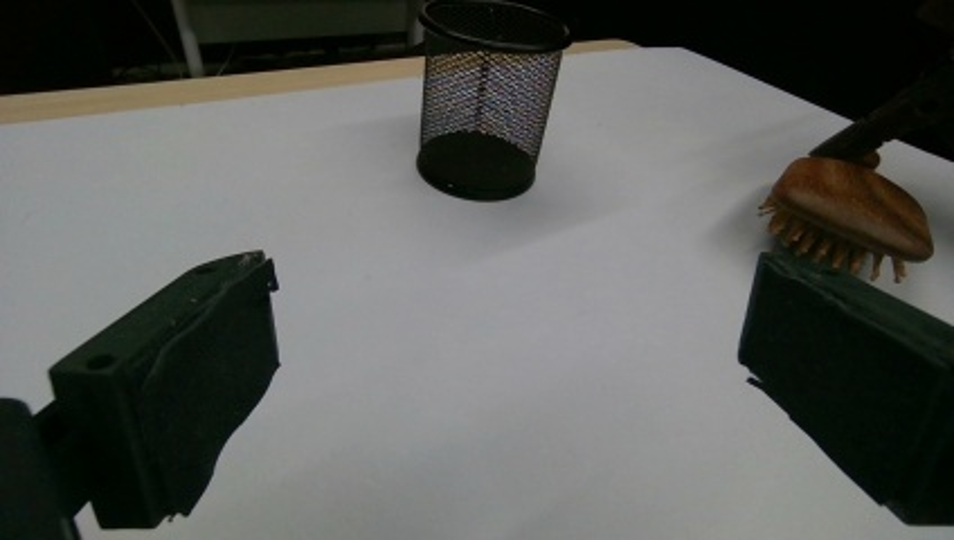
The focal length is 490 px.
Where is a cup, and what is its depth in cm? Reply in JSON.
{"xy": [507, 79], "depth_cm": 26.5}
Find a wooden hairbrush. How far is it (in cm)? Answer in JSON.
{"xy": [847, 217], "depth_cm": 28.8}
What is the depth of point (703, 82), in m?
0.550
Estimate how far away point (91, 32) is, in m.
1.232
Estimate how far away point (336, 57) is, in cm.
201.3
